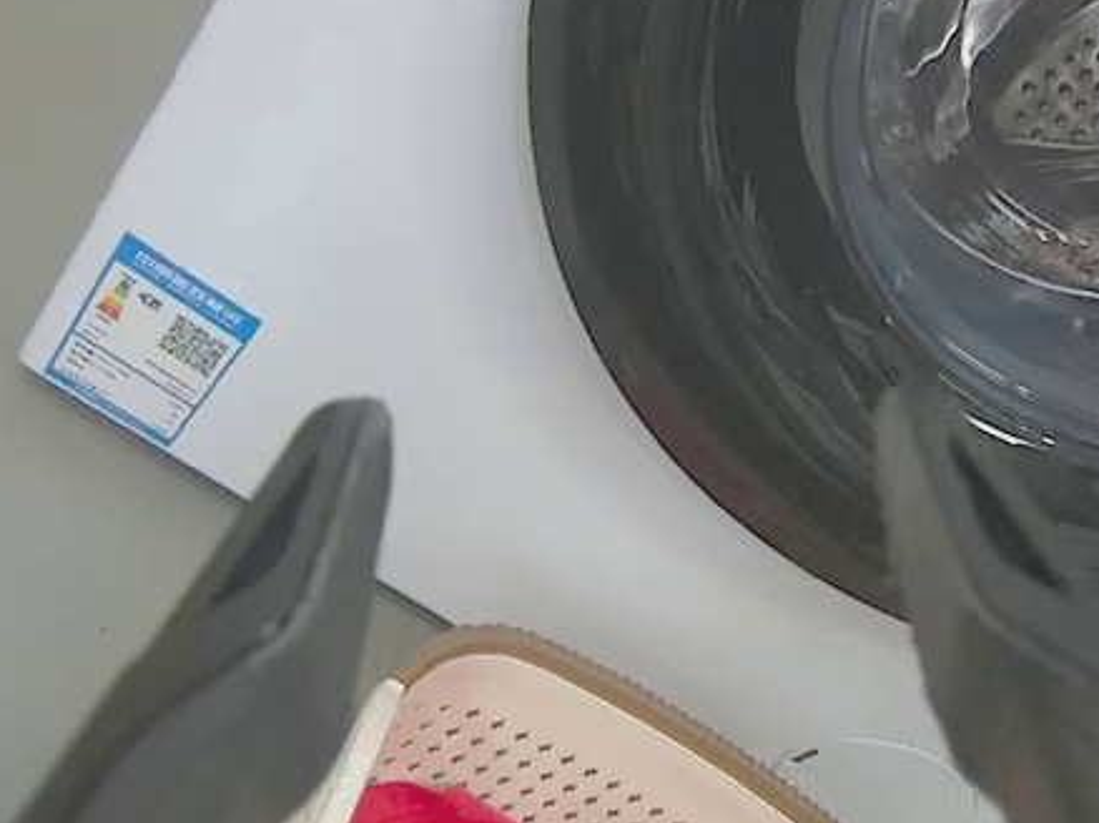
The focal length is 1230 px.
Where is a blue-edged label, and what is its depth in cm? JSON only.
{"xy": [161, 332], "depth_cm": 55.5}
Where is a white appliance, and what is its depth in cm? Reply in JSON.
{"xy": [317, 264], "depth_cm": 51.6}
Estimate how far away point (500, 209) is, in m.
0.483
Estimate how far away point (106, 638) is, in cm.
55.1
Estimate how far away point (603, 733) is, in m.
0.548
